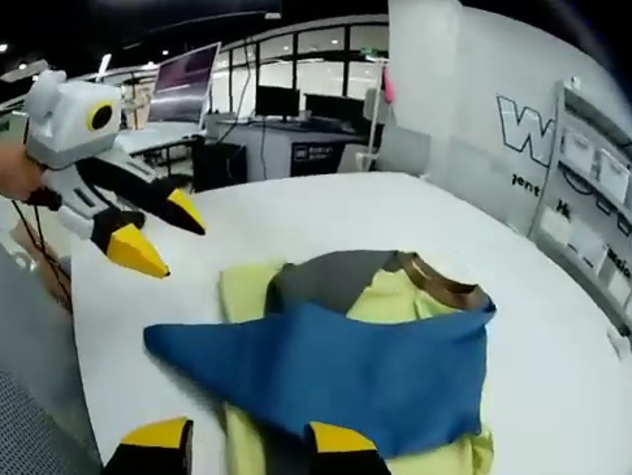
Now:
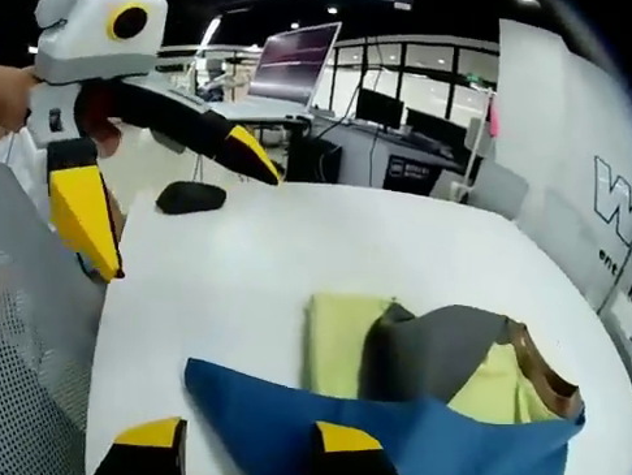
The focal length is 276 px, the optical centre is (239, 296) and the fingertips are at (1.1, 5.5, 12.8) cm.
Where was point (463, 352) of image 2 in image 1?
[346, 282]
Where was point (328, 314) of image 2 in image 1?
[235, 281]
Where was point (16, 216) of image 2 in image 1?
out of view
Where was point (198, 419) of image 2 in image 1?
[159, 366]
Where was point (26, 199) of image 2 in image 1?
[3, 251]
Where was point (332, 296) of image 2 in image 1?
[237, 268]
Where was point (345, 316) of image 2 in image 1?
[249, 280]
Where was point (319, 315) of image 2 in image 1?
[228, 283]
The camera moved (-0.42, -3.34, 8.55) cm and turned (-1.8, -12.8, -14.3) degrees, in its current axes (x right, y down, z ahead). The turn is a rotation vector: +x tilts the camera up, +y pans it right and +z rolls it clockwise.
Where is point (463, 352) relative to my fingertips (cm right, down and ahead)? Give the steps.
Same point in image 1: (346, 282)
Lens distortion: too large to triangulate
Estimated depth ≈ 17.2 cm
Right of the camera ≈ 18.9 cm
Down from the camera ≈ 4.7 cm
From the fingertips = (right, down, depth) − fingertips = (18.9, 4.7, 17.2) − (1.1, 5.5, 12.8) = (17.8, -0.8, 4.4) cm
Between the fingers? no
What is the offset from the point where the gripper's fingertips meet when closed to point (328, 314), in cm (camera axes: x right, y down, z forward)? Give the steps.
Same point in image 1: (235, 281)
Lens distortion: small
Corrected for the turn = (235, 281) rotated by (1.8, 12.8, 14.3) degrees = (302, 279)
Shift in y = 279 − 314 = -35 px
Pixels from centre = 279 − 296 = -17 px
Depth = (focal length × move down − pixels from centre × move ahead) ÷ shift = (276 × (-3.34) − (-17) × 8.55) ÷ (-35) = (-921.84 − (-145.35)) ÷ (-35) = -776.49 ÷ (-35) = 22.2 cm
Right of the camera ≈ 7.4 cm
Down from the camera ≈ 1.5 cm
From the fingertips = (right, down, depth) − fingertips = (7.4, 1.5, 22.2) − (1.1, 5.5, 12.8) = (6.3, -4.0, 9.4) cm
Between the fingers? no
